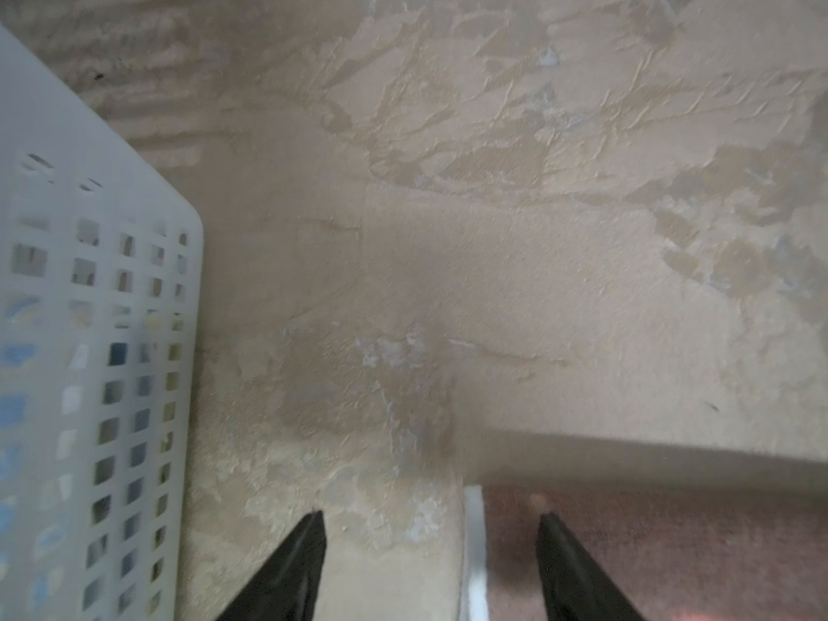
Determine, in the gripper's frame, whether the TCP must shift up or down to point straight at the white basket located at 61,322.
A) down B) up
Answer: B
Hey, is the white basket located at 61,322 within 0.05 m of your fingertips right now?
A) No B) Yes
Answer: A
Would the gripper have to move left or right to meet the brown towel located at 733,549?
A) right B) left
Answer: A
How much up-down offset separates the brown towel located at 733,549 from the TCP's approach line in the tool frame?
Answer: Down by 0.014 m.
